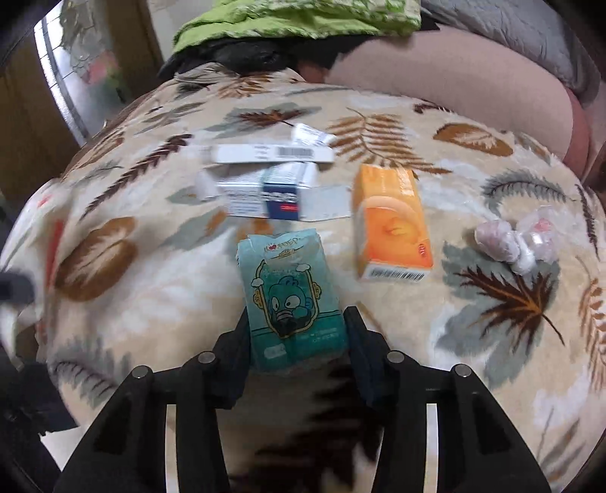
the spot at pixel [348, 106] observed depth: 31 centimeters
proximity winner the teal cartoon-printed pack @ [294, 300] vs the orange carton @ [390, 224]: the teal cartoon-printed pack
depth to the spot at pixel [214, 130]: 30 centimeters
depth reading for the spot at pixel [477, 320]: 12 centimeters
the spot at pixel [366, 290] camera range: 15 centimeters
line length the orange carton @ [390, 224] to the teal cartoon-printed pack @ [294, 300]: 9 centimeters
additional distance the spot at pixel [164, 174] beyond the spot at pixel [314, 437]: 15 centimeters
